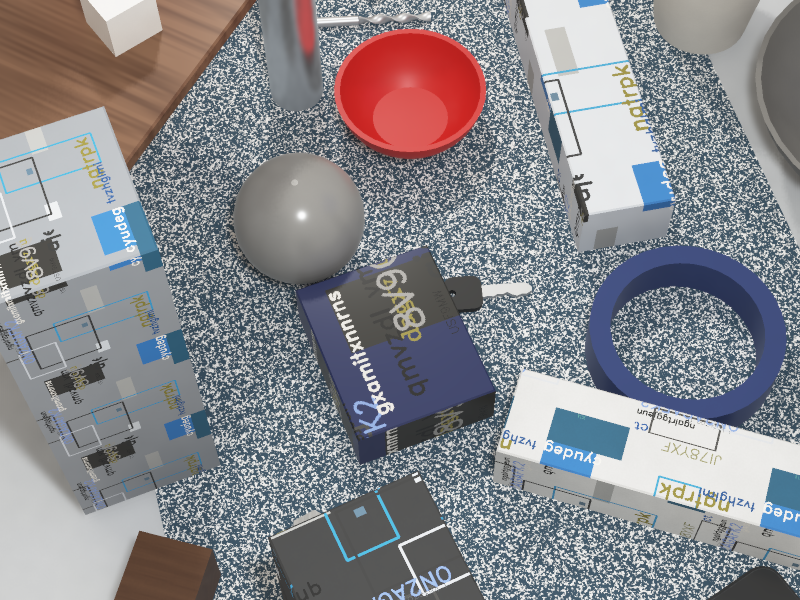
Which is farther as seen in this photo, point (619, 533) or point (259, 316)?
point (259, 316)

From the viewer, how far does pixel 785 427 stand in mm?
765

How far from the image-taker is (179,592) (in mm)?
691

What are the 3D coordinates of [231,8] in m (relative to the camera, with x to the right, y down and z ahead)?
(-0.077, -0.133, 0.707)

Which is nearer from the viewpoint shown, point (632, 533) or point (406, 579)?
point (406, 579)

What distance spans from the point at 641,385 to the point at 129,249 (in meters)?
0.285

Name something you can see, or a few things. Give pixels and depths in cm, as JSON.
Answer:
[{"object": "box", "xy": [395, 354], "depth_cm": 75.3}]

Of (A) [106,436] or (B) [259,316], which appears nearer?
(A) [106,436]

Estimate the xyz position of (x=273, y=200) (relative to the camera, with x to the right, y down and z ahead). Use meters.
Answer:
(-0.062, -0.049, 0.756)

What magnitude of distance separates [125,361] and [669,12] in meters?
0.387

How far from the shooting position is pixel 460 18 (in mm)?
891

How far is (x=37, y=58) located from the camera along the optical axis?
27.33 inches

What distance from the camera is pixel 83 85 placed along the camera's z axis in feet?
2.253

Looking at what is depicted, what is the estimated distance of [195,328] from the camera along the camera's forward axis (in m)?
0.795

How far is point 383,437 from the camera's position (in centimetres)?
73.9

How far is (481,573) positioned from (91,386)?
0.688ft

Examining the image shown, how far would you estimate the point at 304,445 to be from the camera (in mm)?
763

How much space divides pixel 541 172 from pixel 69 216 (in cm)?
32.7
